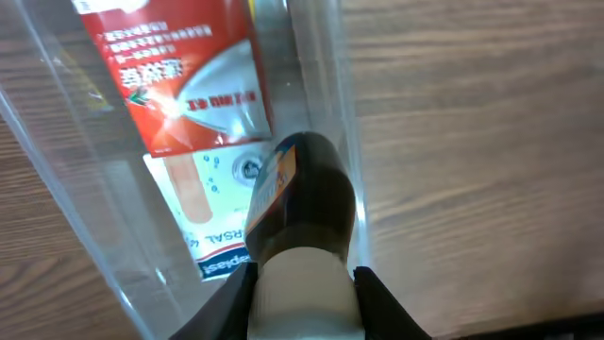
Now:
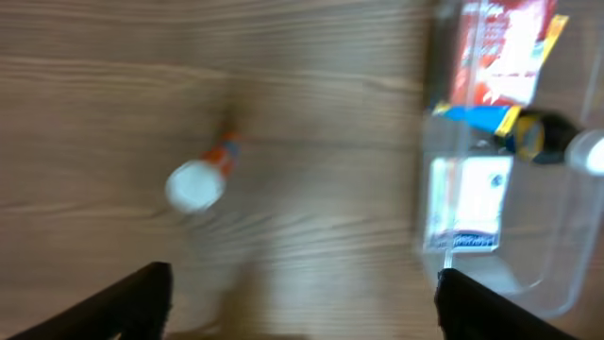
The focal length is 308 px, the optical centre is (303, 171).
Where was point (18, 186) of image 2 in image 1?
out of view
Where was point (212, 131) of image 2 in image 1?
out of view
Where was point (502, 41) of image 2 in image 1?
out of view
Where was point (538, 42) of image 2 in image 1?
out of view
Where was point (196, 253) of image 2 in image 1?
out of view
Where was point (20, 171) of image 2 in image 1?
out of view
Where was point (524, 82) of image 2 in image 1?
out of view
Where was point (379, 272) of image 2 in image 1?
hidden
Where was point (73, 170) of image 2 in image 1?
out of view
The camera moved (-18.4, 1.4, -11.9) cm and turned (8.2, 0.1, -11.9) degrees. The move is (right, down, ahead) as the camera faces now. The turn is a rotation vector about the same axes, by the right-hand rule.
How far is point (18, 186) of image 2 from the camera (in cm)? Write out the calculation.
In image 1: out of view, so can't triangulate
Depth by eye ≈ 35.0 cm
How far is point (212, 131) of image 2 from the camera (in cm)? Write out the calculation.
In image 1: out of view, so can't triangulate
Depth by eye ≈ 33.7 cm
